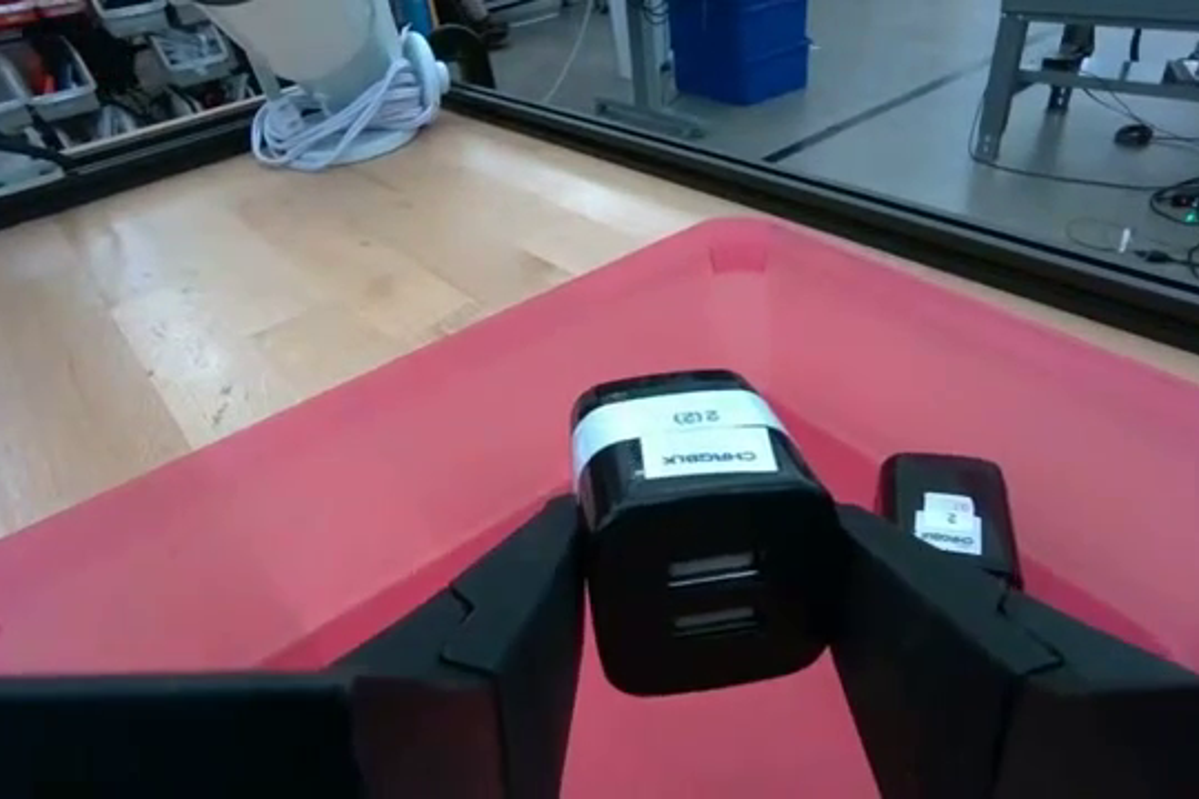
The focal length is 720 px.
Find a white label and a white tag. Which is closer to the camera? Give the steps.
White label: pixel (727, 451), depth ≈ 9.4 cm
White tag: pixel (949, 529), depth ≈ 17.5 cm
Comparison: 9.4 < 17.5
Closer to the camera: white label
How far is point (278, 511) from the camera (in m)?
0.192
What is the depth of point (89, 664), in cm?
17.7
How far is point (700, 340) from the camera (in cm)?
26.3
